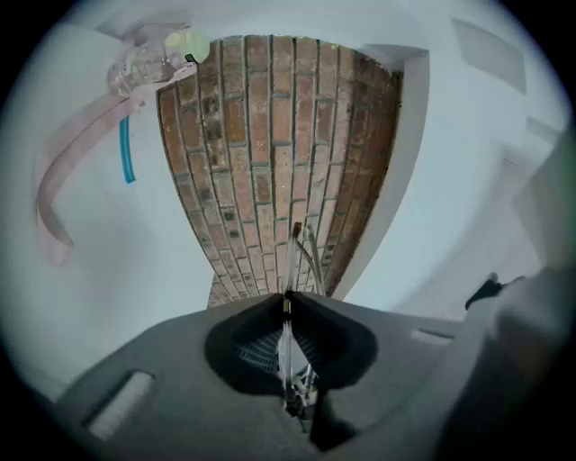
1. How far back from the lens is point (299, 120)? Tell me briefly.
Looks like 30.2 cm.
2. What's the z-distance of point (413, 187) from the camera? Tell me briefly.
It's roughly 30.5 cm from the lens.
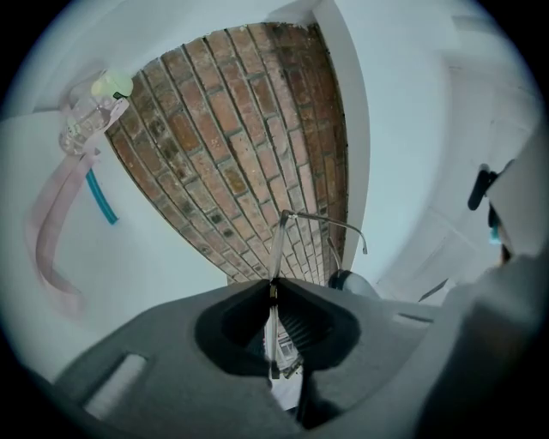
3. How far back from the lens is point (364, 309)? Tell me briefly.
Looks like 4.8 cm.
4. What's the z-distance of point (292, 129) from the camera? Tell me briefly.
It's roughly 35.6 cm from the lens.
